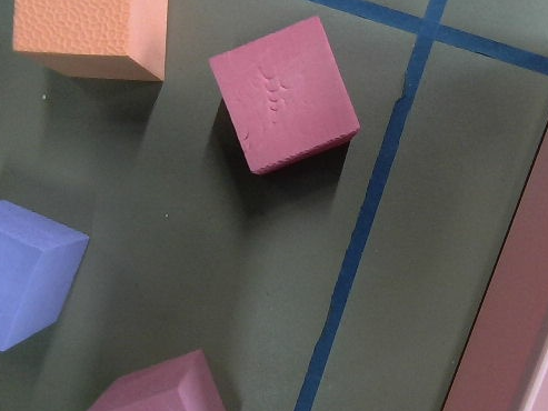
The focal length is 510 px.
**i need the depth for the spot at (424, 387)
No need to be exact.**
13 inches

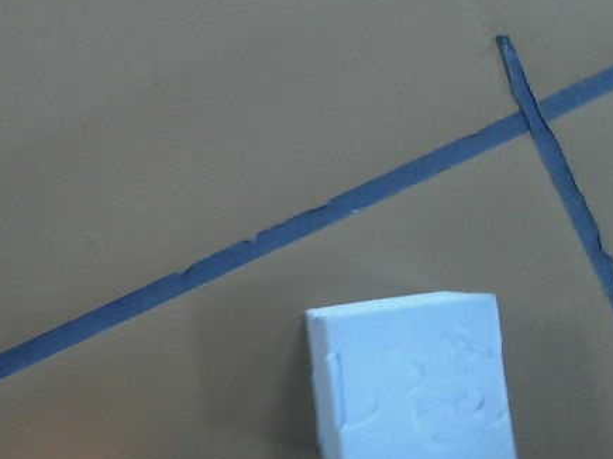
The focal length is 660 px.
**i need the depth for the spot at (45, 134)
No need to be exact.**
11 inches

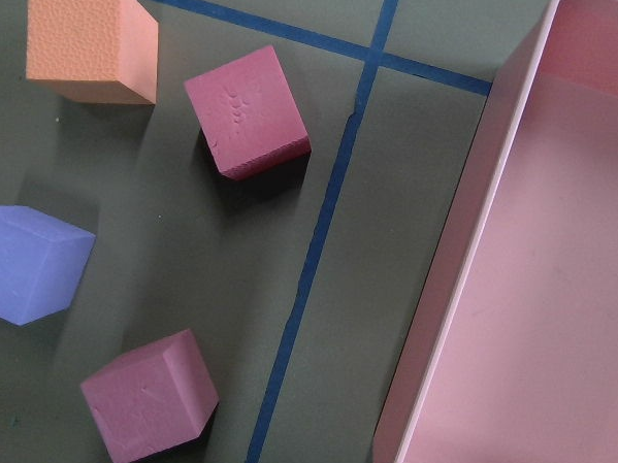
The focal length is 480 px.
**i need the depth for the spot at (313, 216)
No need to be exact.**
14 inches

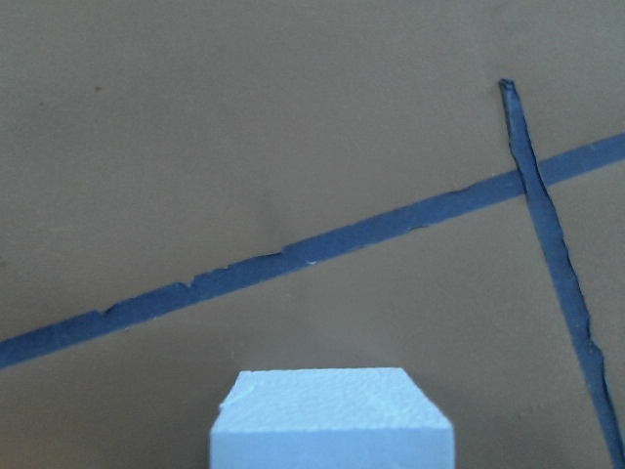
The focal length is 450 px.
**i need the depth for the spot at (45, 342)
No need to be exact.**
6 inches

